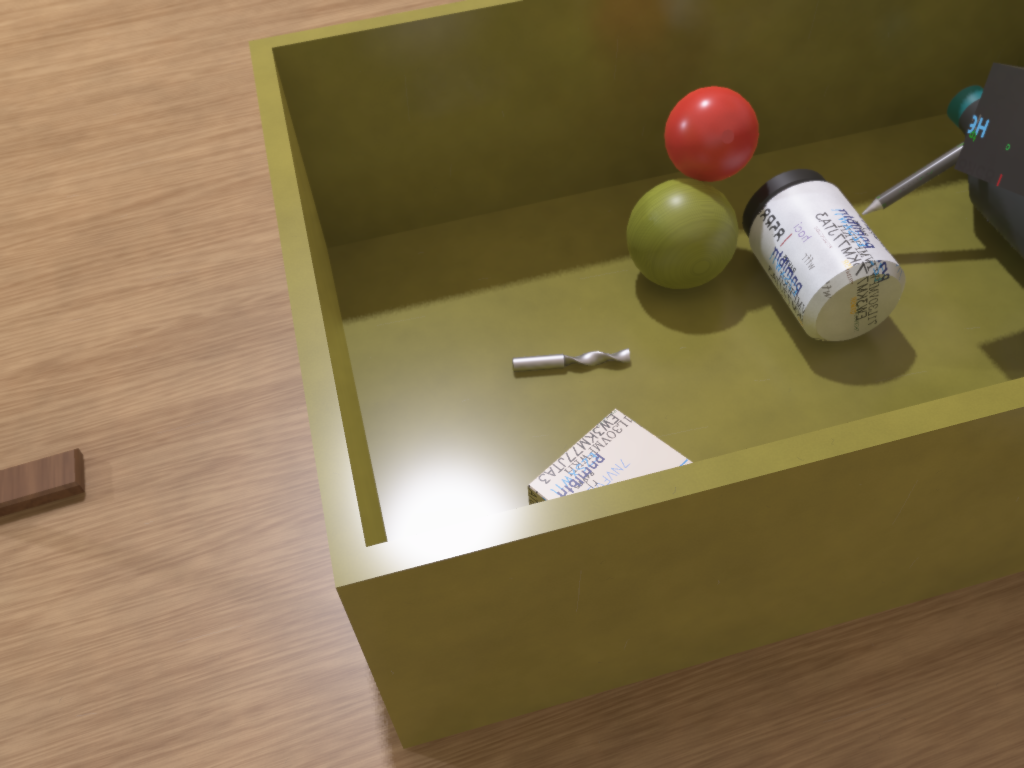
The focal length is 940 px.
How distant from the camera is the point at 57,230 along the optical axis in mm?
752

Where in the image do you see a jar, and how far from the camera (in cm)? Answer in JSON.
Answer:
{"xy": [822, 256], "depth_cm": 58.6}

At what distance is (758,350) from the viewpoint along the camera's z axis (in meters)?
0.623

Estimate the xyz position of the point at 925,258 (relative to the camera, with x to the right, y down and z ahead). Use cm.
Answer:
(29.6, -9.0, 67.0)

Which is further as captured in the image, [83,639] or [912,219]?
[912,219]

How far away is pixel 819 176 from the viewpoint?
0.641 m

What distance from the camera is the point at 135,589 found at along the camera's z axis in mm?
538

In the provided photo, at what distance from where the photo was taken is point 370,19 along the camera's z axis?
1.977ft

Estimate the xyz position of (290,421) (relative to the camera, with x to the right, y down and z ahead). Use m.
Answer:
(-0.145, 0.024, 0.611)

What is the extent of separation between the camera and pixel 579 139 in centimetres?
70.1

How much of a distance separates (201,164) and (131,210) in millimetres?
73

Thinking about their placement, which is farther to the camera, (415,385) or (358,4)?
(358,4)

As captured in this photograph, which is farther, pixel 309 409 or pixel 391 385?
pixel 391 385

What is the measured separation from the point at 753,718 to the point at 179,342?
45.1cm

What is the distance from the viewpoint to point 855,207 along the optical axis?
71.0cm

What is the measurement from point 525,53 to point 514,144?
0.072m

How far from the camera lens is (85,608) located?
1.744 ft

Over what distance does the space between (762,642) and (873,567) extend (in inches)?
2.88
